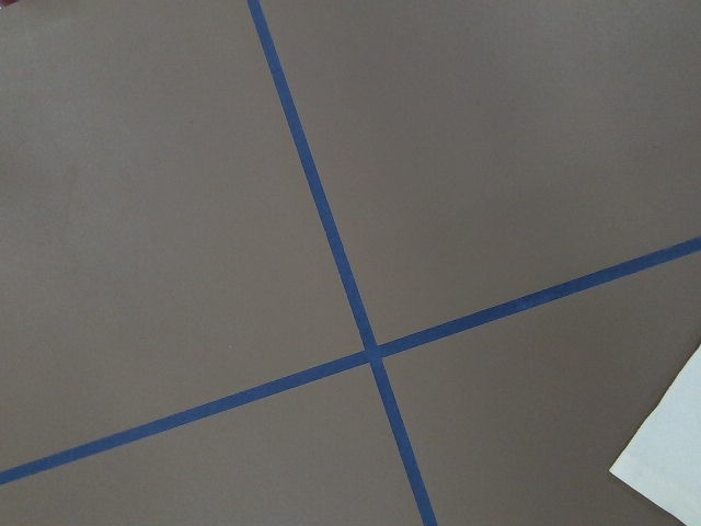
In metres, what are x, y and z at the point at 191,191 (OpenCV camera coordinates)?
(-0.131, -0.061, 0.417)

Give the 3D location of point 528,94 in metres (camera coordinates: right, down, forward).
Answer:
(0.139, -0.134, 0.399)

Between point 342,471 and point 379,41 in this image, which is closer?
point 342,471

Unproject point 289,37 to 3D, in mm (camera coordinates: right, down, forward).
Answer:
(-51, -189, 422)

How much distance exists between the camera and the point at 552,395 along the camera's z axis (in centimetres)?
37.6

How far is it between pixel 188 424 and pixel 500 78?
36.6cm

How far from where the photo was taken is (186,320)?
0.406m

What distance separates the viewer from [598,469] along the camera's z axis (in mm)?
368

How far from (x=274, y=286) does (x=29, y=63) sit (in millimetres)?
296

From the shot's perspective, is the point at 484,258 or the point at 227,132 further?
the point at 227,132

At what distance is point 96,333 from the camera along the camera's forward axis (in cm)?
41.2

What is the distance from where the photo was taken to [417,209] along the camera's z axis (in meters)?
0.398

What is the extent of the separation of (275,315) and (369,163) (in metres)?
0.141

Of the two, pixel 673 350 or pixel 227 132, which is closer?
pixel 673 350

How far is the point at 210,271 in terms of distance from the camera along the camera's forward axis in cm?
40.9

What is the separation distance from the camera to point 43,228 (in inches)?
16.76

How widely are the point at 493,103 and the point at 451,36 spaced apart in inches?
2.56

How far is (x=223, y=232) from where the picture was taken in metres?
0.411

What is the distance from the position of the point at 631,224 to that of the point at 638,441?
159mm

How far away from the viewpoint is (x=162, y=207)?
0.418 m

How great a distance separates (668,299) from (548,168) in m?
0.131
